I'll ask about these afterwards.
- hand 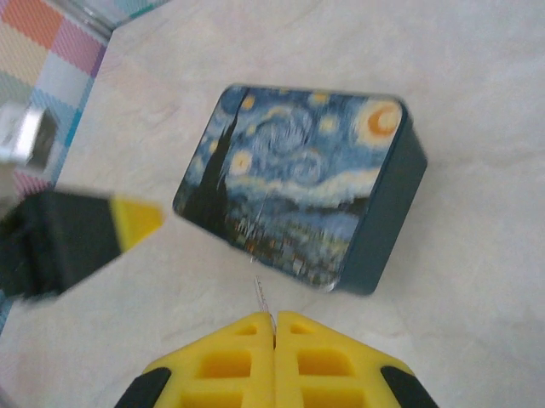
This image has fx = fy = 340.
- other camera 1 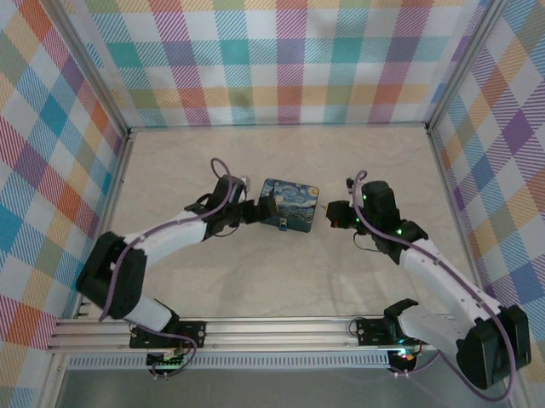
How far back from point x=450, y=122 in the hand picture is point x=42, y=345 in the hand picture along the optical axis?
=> ~24.1 centimeters
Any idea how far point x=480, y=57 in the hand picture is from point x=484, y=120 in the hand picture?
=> ~5.5 centimeters
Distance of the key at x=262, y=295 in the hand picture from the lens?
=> ~30.1 centimeters
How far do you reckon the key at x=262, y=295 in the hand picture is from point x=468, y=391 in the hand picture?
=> ~16.5 centimeters
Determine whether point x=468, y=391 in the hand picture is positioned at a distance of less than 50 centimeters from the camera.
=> Yes
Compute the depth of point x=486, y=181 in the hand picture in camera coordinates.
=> ~23.0 centimeters
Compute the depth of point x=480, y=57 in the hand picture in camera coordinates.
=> ~25.7 centimeters
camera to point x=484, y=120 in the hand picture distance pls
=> ~24.2 centimeters
